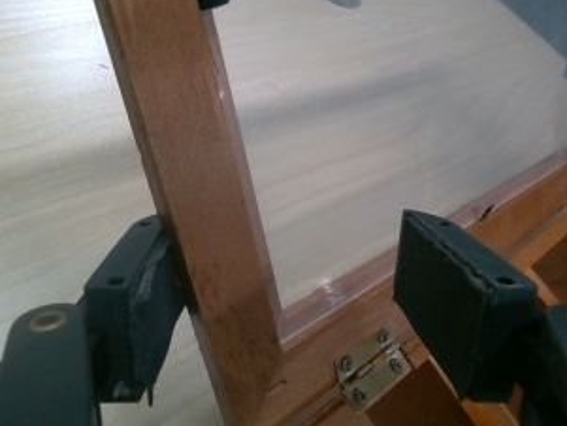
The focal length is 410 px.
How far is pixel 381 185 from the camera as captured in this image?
0.240 m

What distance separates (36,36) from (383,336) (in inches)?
8.44

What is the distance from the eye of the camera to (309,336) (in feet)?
0.325

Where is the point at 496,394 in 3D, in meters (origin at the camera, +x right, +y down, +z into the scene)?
(0.036, 0.031, 0.072)

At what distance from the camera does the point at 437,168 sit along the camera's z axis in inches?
10.62

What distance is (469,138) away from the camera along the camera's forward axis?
305mm

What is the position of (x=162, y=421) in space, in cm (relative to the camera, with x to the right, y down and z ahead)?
(-4.1, 7.0, 13.4)

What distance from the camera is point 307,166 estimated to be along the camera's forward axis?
0.225m

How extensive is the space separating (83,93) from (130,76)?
0.144 m

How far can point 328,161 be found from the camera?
233 millimetres

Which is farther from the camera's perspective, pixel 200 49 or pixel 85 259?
pixel 85 259

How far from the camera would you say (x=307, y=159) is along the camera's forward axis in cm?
22.8

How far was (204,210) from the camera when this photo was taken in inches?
3.15

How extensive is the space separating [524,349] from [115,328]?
0.065 metres

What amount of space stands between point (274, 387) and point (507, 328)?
0.050 meters

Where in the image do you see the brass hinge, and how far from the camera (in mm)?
(372, 360), 106 mm

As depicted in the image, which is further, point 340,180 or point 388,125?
point 388,125

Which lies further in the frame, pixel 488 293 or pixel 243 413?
pixel 243 413
